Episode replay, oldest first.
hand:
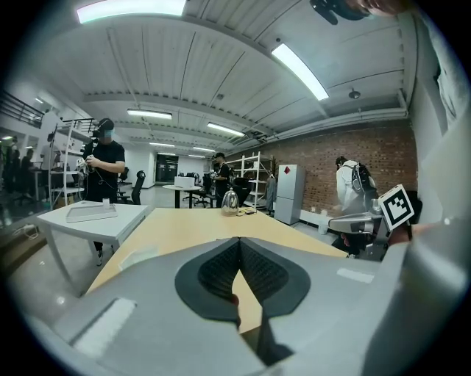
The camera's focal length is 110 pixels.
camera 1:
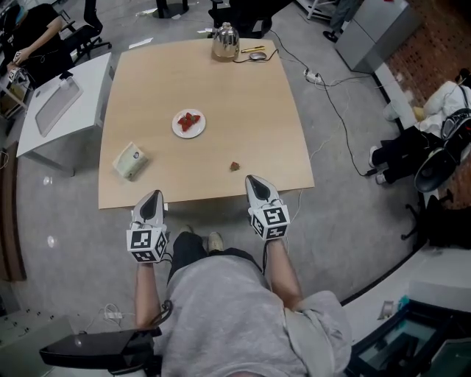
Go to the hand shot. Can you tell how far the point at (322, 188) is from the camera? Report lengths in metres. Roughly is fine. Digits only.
2.3
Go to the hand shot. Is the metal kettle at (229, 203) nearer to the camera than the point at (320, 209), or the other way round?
metal kettle at (229, 203)
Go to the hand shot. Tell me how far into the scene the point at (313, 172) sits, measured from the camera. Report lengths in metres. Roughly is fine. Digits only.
2.6
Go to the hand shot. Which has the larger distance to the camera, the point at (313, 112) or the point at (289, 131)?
point at (289, 131)
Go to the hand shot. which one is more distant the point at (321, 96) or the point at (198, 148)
point at (198, 148)
